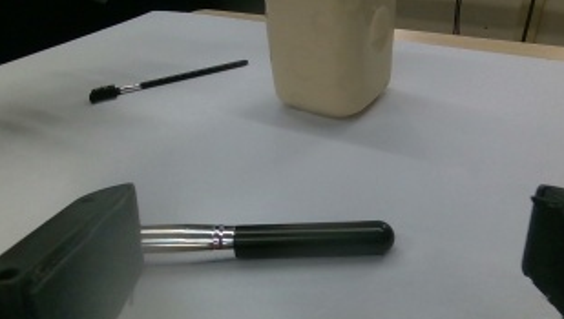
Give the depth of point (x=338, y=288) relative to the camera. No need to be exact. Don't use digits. Eighteen centimetres.
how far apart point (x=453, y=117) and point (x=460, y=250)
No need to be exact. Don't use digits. Fourteen centimetres.
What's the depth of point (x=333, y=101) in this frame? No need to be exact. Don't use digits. Thirty centimetres.
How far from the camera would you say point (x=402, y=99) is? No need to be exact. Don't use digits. Thirty-three centimetres.
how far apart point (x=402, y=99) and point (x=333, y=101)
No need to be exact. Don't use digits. Seven centimetres.
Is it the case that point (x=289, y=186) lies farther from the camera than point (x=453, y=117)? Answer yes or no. No.
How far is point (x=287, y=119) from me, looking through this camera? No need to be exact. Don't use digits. Thirty-two centimetres.
